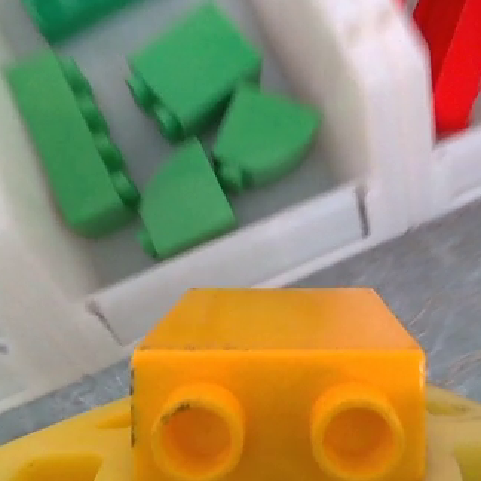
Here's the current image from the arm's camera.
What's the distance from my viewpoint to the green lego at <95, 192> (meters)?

around 0.197 m

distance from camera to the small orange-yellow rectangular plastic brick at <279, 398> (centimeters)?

around 6.1 cm

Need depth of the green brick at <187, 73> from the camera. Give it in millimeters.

around 207 mm

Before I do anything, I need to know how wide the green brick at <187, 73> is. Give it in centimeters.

around 4.5 cm

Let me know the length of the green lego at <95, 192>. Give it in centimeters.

around 6.8 cm

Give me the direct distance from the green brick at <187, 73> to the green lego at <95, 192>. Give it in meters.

around 0.052 m

